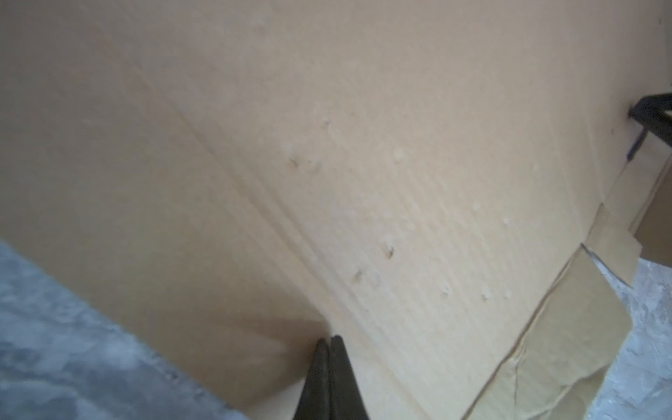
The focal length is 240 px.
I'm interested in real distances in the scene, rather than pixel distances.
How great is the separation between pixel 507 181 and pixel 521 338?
104mm

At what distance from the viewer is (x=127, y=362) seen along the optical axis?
0.238ft

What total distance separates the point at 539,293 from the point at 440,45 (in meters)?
0.17

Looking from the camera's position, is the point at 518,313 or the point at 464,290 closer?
the point at 464,290

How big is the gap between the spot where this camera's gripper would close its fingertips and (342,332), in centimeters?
1.2

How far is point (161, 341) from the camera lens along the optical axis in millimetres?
76

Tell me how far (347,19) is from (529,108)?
125 mm

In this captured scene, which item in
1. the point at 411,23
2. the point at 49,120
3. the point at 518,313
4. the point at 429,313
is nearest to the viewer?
the point at 49,120

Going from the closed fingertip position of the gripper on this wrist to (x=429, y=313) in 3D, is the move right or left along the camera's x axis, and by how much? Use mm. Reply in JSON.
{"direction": "right", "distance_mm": 53}

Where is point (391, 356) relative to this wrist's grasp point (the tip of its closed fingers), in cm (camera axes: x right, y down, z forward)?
(3.2, 1.3, 2.2)

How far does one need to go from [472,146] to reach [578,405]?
0.24m

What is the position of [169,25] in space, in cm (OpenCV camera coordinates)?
(-4.7, -5.3, 6.9)

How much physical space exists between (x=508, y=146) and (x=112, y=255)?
188 millimetres

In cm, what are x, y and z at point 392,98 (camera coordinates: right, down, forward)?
(2.7, -4.8, 10.2)

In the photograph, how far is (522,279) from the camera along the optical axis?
0.15 meters

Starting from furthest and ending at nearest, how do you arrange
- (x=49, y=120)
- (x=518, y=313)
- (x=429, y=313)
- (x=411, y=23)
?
(x=518, y=313), (x=429, y=313), (x=411, y=23), (x=49, y=120)

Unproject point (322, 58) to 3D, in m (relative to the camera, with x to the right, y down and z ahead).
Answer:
(-0.002, -0.055, 0.088)

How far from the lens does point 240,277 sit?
84 millimetres

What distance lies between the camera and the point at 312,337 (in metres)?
0.10

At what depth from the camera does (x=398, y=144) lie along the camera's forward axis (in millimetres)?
105

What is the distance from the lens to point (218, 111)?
76 mm

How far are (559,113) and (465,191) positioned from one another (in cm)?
9.8

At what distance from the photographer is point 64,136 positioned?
0.06 m

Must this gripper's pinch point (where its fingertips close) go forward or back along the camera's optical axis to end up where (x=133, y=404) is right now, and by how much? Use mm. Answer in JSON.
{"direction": "back", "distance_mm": 20}

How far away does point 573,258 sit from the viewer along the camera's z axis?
18.1 centimetres

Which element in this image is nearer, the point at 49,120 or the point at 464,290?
the point at 49,120

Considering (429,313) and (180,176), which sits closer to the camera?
(180,176)
